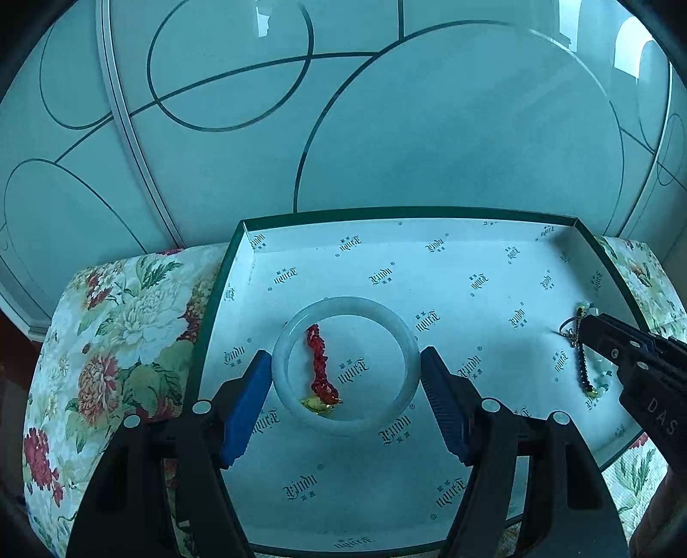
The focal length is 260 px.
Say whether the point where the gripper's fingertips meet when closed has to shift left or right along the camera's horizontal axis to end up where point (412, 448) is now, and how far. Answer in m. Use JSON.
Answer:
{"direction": "right", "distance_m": 0.035}

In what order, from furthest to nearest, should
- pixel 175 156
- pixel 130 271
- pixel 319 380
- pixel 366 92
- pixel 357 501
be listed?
pixel 130 271
pixel 175 156
pixel 366 92
pixel 319 380
pixel 357 501

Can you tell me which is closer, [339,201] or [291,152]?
[291,152]

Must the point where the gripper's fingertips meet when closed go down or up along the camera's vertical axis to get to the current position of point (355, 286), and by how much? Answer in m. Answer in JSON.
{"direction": "up", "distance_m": 0.035}

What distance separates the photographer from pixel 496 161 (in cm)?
21.5

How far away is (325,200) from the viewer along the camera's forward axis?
253mm

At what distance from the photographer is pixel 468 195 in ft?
0.813

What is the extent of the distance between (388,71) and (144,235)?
33.0 cm

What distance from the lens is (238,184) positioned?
0.755 feet

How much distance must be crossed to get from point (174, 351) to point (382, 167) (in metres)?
0.235

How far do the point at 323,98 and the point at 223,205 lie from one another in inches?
5.82

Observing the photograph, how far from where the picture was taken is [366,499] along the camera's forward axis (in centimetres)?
10.1

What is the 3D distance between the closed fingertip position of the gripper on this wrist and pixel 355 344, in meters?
0.031

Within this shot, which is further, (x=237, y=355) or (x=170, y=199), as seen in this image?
(x=170, y=199)

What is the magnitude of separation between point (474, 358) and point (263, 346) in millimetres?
135

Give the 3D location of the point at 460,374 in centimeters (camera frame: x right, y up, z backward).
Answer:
(6.9, -5.3, -14.3)

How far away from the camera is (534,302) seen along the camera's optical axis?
0.172 metres

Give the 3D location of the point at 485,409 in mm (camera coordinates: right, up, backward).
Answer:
(45, -40, -70)

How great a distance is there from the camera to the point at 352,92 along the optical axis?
17.2 centimetres

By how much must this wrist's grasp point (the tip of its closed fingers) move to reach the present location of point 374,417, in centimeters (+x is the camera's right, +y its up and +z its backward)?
(1.3, -2.6, 2.0)

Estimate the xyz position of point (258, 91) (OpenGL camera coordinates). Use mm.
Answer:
(-73, 161, -163)

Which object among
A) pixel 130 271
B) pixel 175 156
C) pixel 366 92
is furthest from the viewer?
pixel 130 271

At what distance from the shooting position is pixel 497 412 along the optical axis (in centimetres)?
6.8

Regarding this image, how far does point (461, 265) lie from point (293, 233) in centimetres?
13.7

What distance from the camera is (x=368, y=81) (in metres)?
0.164

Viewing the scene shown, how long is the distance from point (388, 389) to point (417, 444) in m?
0.036
